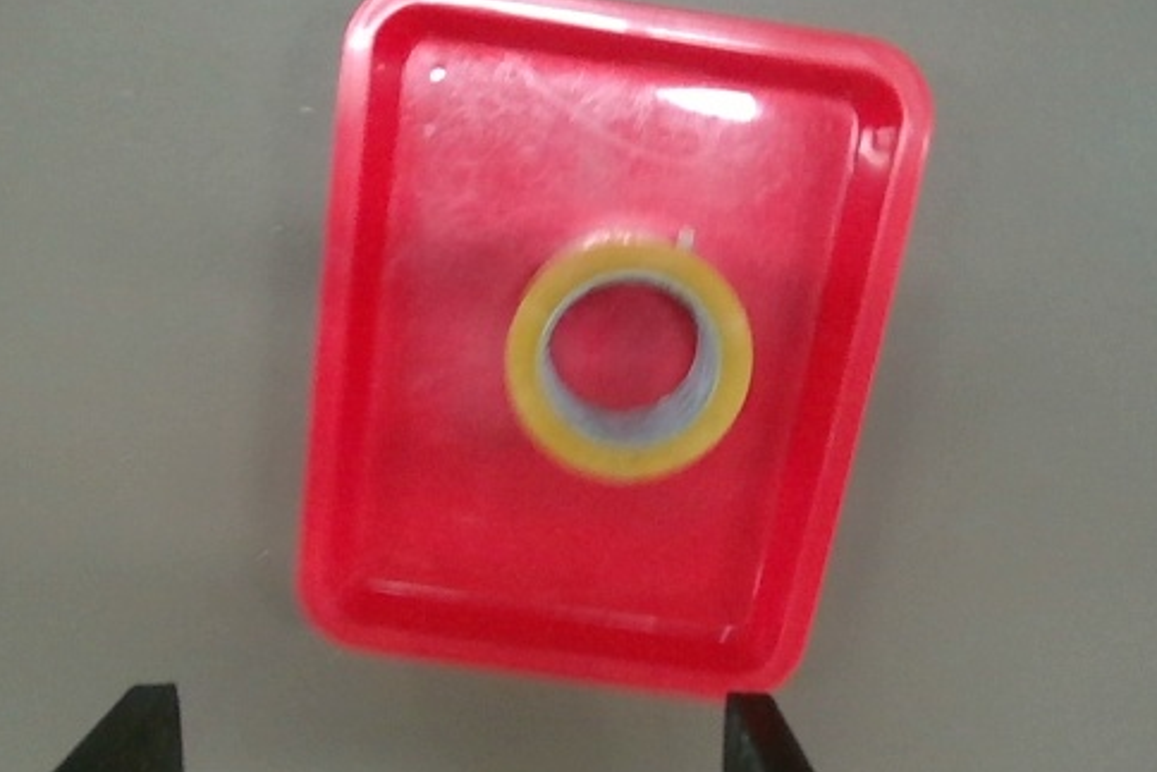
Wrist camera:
The plain red tray located at (512, 120) lies at roughly 44.1 cm from the camera.
The tape located at (646, 443) has a width of 11.0 cm.
From the image, the width of the plain red tray located at (512, 120) is estimated at 26.2 cm.
The camera is separated from the tape located at (646, 443) by 43.2 cm.
